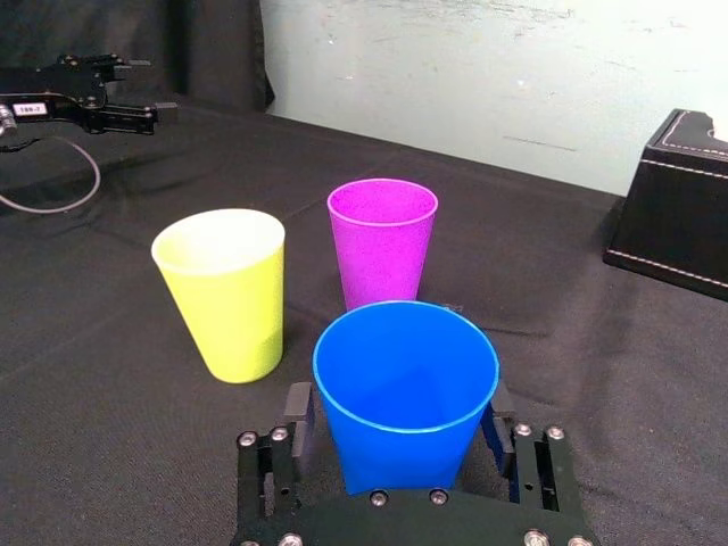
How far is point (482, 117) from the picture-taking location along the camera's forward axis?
77.7 cm

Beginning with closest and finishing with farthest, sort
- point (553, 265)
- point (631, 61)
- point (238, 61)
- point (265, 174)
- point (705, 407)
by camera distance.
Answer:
point (705, 407), point (553, 265), point (265, 174), point (631, 61), point (238, 61)

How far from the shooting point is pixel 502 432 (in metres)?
0.16

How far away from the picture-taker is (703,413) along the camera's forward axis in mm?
236

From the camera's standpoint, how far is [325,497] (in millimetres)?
199

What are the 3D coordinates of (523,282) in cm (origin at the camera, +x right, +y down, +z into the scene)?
(11.6, 0.2, 33.4)

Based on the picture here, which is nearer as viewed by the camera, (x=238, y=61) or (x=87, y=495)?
(x=87, y=495)

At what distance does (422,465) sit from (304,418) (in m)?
0.04

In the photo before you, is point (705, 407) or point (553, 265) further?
point (553, 265)

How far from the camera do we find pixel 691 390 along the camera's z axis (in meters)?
0.25

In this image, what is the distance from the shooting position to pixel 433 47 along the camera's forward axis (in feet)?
2.54

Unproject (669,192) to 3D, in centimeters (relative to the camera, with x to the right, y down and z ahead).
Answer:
(20.7, -6.0, 30.5)

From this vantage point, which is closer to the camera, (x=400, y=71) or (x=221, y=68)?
(x=400, y=71)

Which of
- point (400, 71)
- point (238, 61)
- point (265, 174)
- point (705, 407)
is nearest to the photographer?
point (705, 407)

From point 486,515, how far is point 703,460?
164 mm

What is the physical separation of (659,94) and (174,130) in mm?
678

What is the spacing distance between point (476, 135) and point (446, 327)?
2.295 feet

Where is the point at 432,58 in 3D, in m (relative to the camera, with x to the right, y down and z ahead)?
(0.113, -0.391, 0.785)

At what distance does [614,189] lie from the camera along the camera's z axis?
0.70m

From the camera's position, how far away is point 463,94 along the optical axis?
0.78 metres

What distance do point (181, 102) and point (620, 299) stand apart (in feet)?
2.42

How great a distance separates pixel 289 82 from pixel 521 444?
1032 mm

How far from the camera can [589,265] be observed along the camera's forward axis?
0.35m
